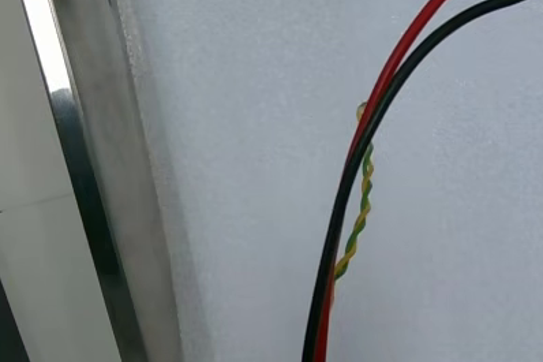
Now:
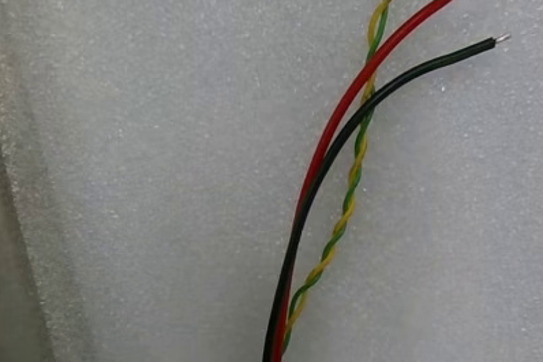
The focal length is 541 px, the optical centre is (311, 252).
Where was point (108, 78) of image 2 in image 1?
[181, 20]
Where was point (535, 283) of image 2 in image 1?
[421, 135]
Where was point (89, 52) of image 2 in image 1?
[172, 6]
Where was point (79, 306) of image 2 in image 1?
[165, 151]
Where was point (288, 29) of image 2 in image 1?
out of view
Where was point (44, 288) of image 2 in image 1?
[147, 141]
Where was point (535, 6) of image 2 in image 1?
out of view
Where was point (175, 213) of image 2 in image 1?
[216, 96]
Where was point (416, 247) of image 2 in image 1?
[349, 114]
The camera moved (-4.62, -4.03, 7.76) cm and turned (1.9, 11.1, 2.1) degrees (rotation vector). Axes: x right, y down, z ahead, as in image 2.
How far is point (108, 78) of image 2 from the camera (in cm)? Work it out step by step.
Same point in image 1: (181, 20)
Lens distortion: small
Without the rotation = (181, 20) rotated by (-1.9, -11.1, -2.1) degrees = (57, 33)
Shift in x = 57 - 108 = -51 px
Pixels from centre = 57 - 311 = -254 px
Depth = (focal length * move right - pixels from centre * move ahead) / shift = (541 * (-4.62) - (-254) * 7.76) / (-51) = (-2499.42 - (-1971.04)) / (-51) = -528.38 / (-51) = 10.4 cm
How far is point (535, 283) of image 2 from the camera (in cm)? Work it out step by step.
Same point in image 1: (421, 135)
Lens distortion: small
Without the rotation = (421, 135) rotated by (-1.9, -11.1, -2.1) degrees = (310, 154)
Shift in x = 310 - 535 = -225 px
Pixels from centre = 310 - 311 = -1 px
Depth = (focal length * move right - pixels from centre * move ahead) / shift = (541 * (-4.62) - (-1) * 7.76) / (-225) = (-2499.42 - (-7.76)) / (-225) = -2491.66 / (-225) = 11.1 cm
